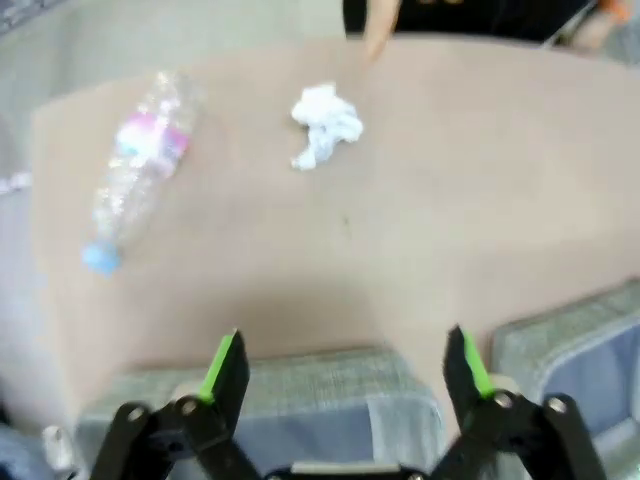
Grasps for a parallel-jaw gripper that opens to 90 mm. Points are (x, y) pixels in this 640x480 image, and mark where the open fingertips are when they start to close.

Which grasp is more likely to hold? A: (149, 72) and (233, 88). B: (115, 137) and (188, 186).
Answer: B

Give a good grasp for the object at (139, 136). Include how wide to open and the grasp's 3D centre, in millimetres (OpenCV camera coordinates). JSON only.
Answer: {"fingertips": [[107, 162], [194, 180]], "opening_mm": 87, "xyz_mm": [-148, -63, 277]}

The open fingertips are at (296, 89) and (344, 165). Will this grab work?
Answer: Yes

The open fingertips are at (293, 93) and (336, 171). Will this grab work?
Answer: Yes

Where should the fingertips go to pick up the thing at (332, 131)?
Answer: [[294, 98], [338, 159]]

